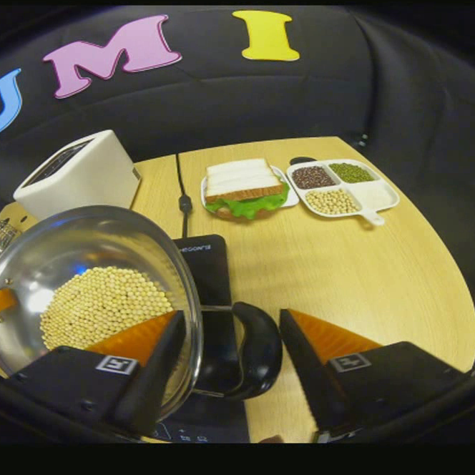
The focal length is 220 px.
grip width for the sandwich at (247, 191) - 10.9 centimeters
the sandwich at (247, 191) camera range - 26.5 centimeters
